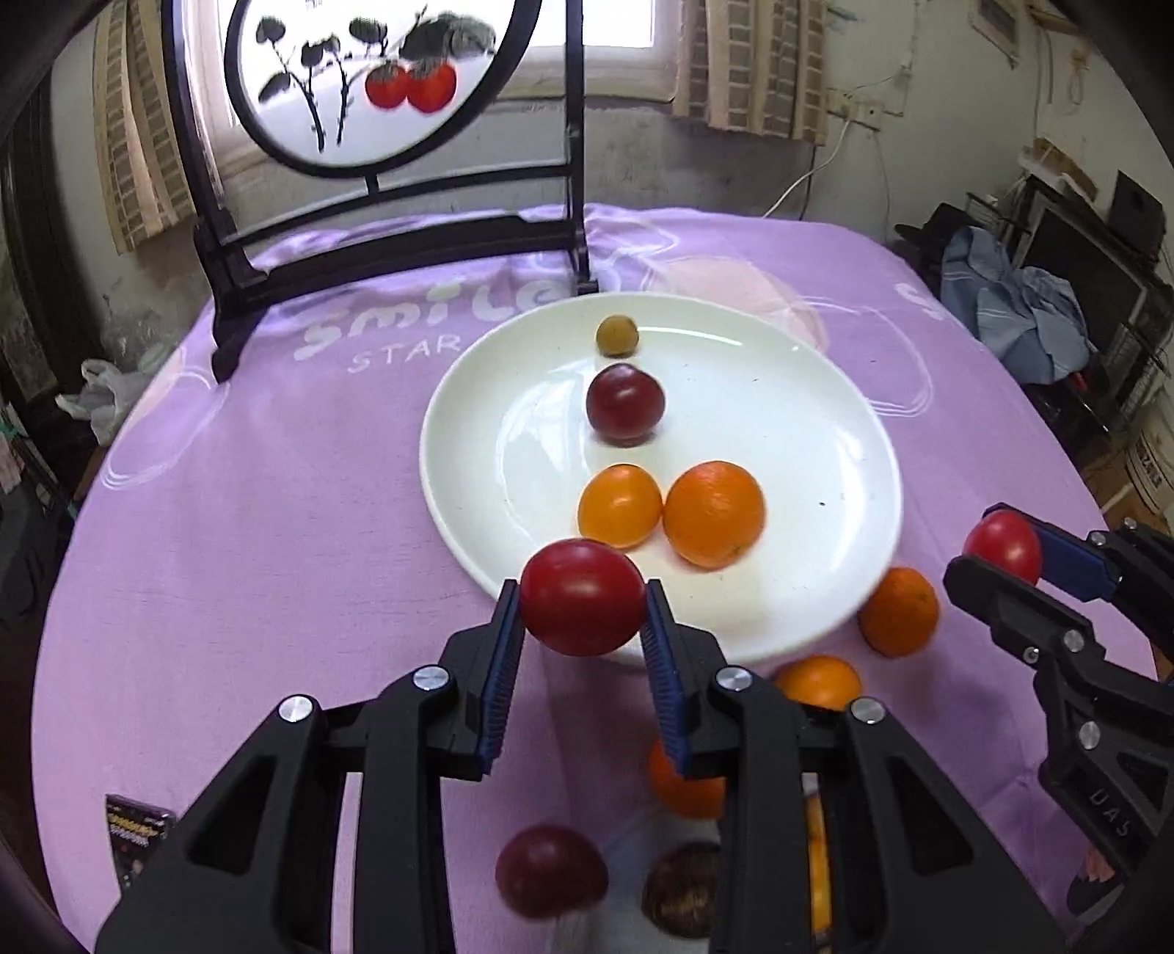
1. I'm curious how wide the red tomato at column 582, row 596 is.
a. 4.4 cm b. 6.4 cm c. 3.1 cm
c.
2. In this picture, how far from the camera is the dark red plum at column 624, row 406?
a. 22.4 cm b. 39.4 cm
a.
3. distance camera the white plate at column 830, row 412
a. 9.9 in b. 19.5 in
a.
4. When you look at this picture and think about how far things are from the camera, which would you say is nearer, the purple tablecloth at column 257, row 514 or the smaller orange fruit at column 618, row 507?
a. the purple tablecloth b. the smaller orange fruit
b.
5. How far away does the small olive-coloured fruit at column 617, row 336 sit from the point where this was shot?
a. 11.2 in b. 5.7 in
a.
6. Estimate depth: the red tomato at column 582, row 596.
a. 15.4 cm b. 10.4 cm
b.
